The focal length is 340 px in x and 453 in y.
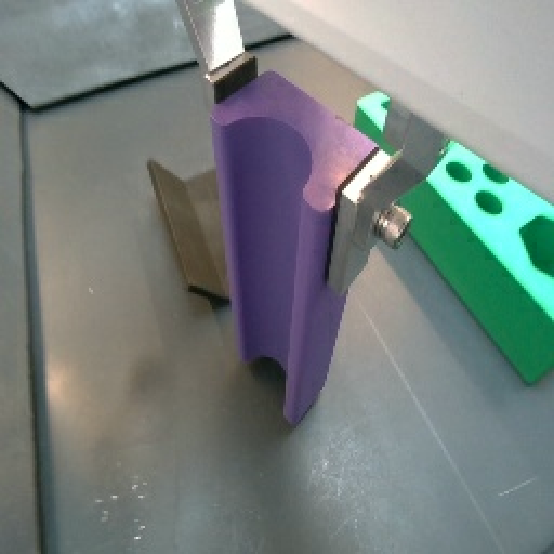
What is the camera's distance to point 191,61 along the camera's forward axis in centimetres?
45.0

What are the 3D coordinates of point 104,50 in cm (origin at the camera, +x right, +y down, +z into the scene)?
(-20.7, -21.2, 41.8)

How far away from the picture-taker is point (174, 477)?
221mm

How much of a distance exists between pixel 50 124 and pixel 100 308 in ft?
0.737

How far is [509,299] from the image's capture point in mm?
243

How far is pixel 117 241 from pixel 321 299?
0.772ft

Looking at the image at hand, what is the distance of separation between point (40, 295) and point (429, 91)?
31.9 cm

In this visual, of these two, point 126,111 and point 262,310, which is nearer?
point 262,310

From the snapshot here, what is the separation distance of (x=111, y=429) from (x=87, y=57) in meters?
0.354

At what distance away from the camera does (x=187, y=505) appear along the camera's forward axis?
0.700 ft

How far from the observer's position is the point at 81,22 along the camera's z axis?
409mm

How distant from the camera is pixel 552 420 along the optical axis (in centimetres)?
23.8

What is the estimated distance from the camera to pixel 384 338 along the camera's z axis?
268 millimetres

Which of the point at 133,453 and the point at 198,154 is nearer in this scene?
the point at 133,453

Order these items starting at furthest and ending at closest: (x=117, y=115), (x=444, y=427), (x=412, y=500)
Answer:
1. (x=117, y=115)
2. (x=444, y=427)
3. (x=412, y=500)

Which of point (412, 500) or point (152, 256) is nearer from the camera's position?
point (412, 500)

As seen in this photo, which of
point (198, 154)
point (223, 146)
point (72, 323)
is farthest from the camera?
point (198, 154)

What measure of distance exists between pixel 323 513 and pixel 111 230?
25.8 cm

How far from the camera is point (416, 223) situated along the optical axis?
306mm

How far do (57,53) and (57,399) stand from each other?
0.330 metres

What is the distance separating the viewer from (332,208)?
110 mm

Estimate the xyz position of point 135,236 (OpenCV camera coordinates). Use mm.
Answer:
(-127, -28, 315)

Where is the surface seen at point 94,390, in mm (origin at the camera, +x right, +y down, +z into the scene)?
(-130, 63, 247)
